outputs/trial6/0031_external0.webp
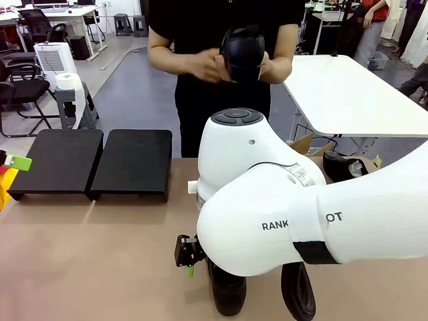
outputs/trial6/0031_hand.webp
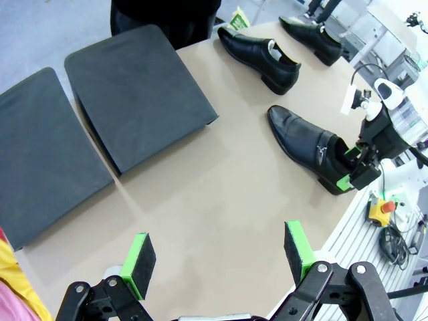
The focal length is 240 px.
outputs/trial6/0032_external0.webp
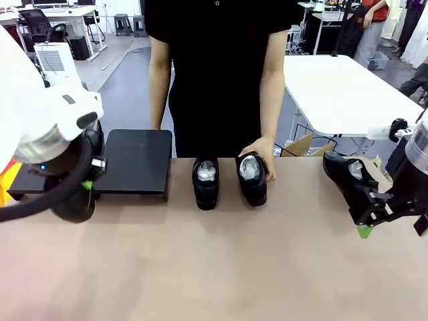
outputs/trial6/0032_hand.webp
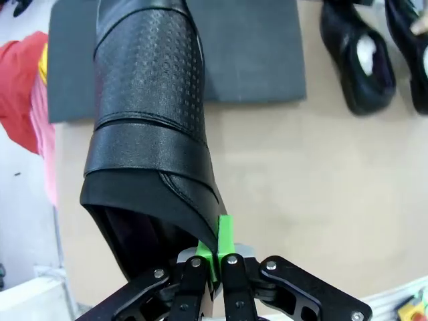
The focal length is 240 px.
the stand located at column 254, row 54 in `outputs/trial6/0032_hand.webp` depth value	12.8 inches
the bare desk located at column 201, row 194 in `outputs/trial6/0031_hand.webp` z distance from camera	18.0 inches
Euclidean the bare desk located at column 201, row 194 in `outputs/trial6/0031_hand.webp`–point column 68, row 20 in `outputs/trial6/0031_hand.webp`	90.9 inches
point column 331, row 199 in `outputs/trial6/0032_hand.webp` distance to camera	14.7 inches
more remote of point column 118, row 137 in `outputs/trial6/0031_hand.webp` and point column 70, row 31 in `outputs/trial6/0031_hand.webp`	point column 70, row 31 in `outputs/trial6/0031_hand.webp`
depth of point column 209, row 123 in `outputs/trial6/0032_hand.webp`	15.9 inches
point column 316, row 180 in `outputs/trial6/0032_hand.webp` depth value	14.9 inches
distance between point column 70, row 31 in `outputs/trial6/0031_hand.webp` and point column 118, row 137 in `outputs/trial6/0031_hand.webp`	80.2 inches
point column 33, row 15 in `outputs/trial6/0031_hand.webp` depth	63.9 inches
